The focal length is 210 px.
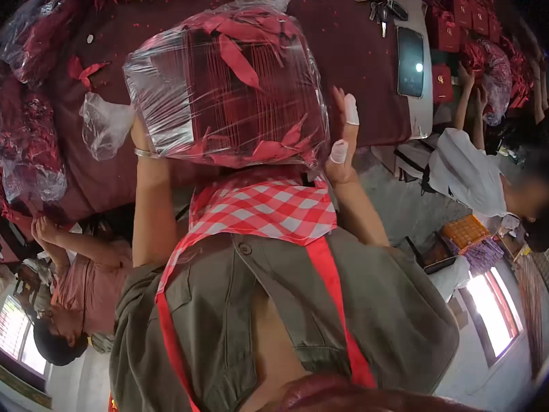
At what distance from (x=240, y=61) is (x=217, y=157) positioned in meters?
0.130

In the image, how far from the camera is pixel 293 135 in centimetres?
26.1

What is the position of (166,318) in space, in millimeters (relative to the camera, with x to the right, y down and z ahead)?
(-94, 100, 149)

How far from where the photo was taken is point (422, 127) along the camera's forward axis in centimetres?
40.5

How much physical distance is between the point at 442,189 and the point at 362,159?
688 mm

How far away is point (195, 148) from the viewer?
247 mm

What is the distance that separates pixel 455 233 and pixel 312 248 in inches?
94.12

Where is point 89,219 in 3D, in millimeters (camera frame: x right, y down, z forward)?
(-832, 57, 678)

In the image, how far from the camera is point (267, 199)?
24.3 cm

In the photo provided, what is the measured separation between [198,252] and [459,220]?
8.245 feet

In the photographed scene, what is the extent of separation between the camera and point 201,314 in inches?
5.80

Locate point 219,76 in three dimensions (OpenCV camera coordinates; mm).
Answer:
(-59, -145, 197)

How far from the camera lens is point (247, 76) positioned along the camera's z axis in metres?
0.203

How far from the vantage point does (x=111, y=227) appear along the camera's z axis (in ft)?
2.266

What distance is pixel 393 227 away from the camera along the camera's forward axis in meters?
1.781

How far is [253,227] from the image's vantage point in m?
0.180
